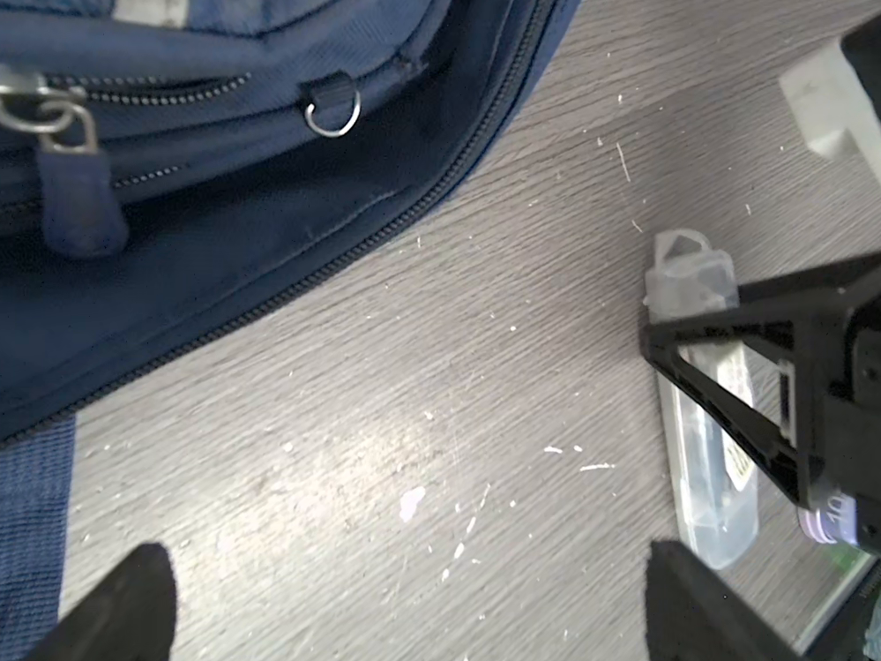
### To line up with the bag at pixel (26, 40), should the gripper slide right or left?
Left.

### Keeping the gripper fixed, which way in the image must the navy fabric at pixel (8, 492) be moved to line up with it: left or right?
Right.

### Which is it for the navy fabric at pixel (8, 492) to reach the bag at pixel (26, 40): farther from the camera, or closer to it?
Closer.

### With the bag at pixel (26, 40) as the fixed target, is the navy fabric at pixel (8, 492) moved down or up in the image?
Up.

